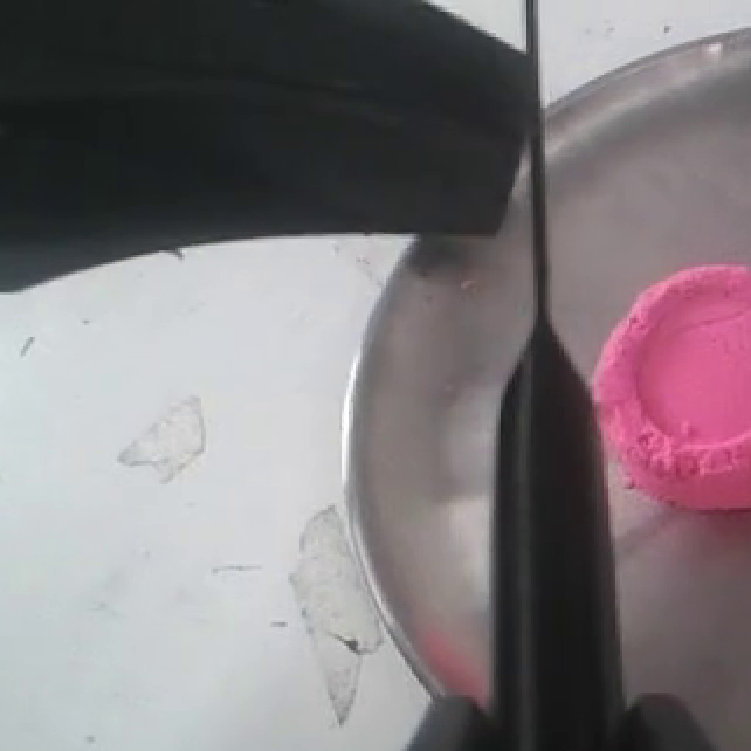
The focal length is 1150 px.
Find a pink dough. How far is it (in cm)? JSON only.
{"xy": [717, 380], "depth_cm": 32.1}
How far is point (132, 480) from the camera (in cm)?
39.0
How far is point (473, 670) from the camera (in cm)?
32.4
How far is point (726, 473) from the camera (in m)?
0.312
